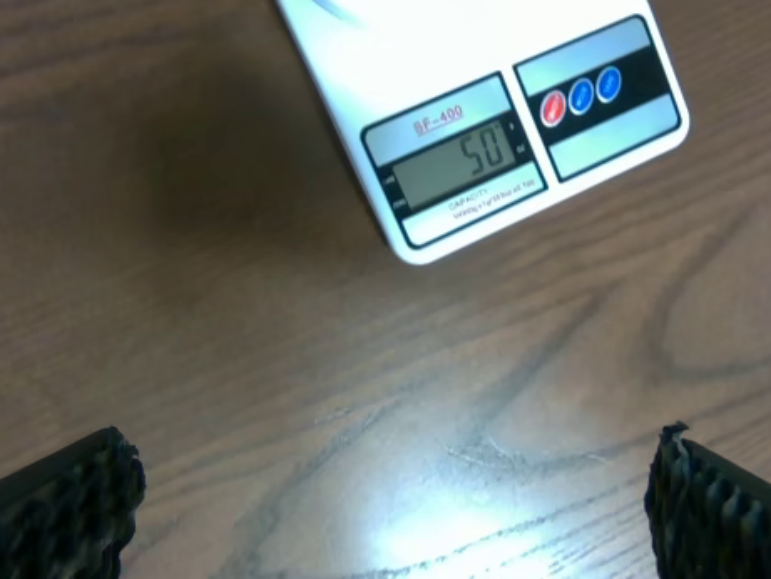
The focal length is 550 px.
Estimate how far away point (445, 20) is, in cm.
22.8
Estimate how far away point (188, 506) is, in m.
0.226
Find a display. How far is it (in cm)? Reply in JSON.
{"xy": [470, 158], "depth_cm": 23.1}
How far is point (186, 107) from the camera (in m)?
0.237
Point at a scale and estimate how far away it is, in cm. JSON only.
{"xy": [497, 79], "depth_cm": 23.2}
